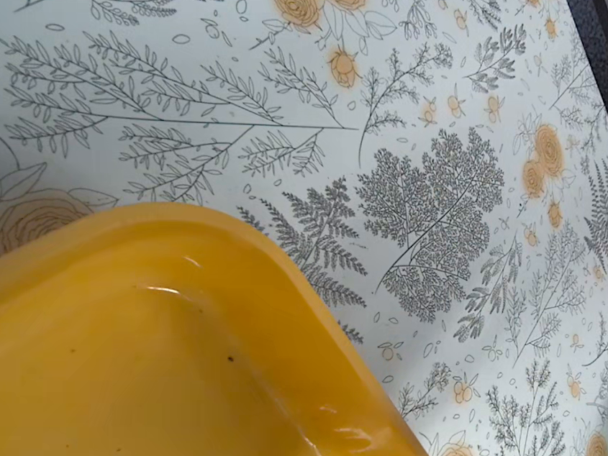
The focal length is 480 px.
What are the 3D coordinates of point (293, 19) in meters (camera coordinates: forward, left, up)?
(0.305, 0.001, 0.107)

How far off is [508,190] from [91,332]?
0.951 feet

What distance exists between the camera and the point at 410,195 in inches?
12.54

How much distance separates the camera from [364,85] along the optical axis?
32.0cm

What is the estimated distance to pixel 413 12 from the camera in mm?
355

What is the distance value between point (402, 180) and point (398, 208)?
0.73 inches

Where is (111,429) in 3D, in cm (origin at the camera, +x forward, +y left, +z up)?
(21.6, 7.2, -7.6)

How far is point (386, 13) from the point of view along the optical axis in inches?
13.47

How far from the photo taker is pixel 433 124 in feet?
1.121

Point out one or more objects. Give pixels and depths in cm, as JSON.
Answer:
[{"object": "yellow tray", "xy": [141, 352], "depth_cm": 22.8}]

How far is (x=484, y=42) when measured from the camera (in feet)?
1.278

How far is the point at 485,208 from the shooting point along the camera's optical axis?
1.150 feet

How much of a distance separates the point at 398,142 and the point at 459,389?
0.520 ft

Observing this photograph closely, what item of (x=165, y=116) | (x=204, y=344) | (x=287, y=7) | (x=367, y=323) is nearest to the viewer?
(x=204, y=344)

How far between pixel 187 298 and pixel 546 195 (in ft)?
1.000

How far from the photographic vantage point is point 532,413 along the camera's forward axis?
0.331 m

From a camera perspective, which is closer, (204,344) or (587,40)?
(204,344)

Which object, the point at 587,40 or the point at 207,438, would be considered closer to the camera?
the point at 207,438
